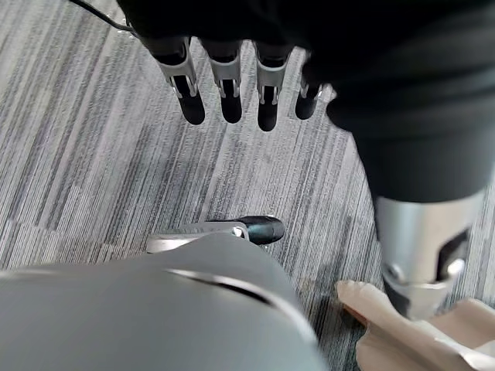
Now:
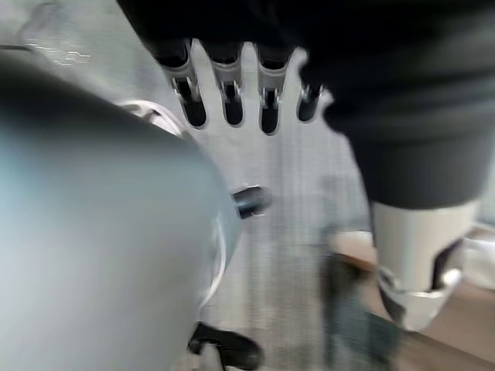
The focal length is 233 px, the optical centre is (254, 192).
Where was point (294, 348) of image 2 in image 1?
out of view
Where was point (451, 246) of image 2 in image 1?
on the gripper
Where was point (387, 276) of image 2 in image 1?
on the gripper
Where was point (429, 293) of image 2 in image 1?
on the gripper
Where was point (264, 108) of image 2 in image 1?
on the gripper
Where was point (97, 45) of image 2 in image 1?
hidden
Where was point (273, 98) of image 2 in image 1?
on the gripper
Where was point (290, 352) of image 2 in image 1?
out of view
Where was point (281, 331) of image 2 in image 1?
out of view
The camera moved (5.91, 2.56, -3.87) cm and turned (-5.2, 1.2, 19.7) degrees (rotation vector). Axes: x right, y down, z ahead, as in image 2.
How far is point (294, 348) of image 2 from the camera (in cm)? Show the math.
Match in image 1: out of view, so can't triangulate
Estimated depth ≈ 59.5 cm
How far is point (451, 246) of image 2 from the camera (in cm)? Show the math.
Match in image 1: it moves with the camera, so can't triangulate
Estimated depth ≈ 6.9 cm
